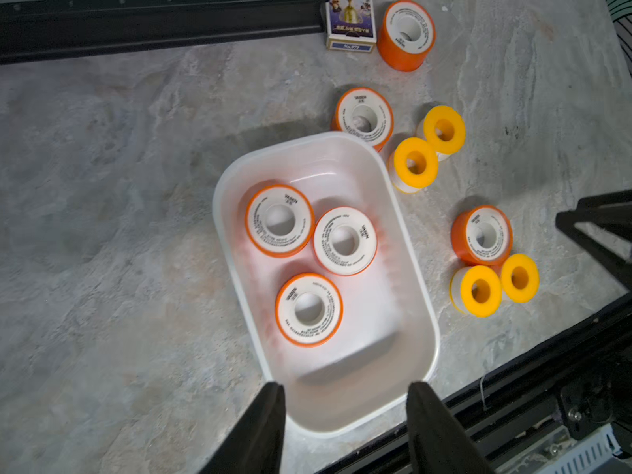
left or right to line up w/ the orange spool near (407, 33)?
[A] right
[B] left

[A]

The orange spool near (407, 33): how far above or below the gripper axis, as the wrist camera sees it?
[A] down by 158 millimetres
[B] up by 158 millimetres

[B]

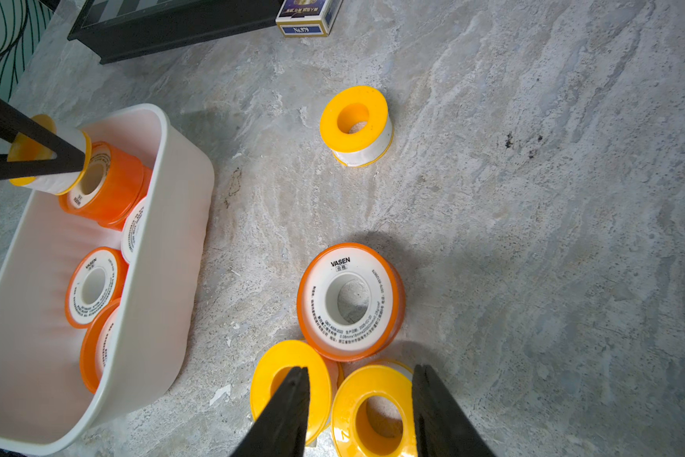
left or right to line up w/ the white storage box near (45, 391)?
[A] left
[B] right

[A]

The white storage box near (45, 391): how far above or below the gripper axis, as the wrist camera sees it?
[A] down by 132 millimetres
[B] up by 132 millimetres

[A]

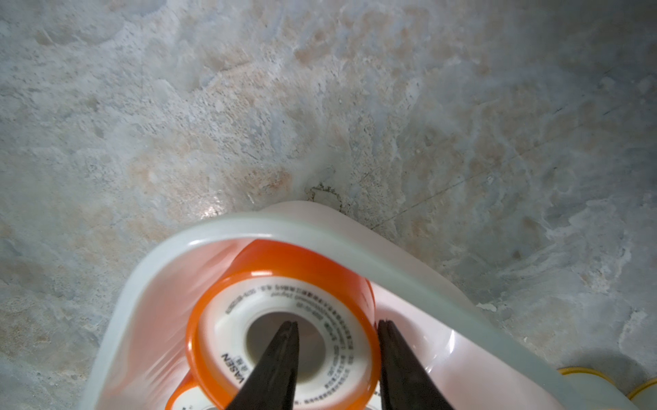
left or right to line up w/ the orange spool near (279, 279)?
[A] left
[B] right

[A]

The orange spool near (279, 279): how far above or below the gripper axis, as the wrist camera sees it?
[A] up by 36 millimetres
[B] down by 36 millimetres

[A]

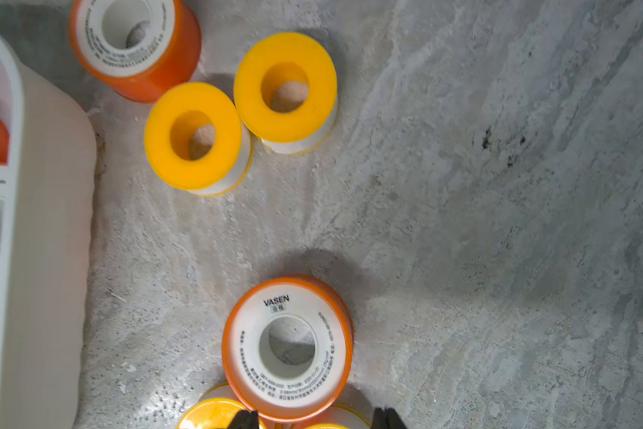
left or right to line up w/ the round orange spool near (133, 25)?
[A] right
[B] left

[B]

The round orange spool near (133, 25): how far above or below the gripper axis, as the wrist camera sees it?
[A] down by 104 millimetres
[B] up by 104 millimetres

[B]

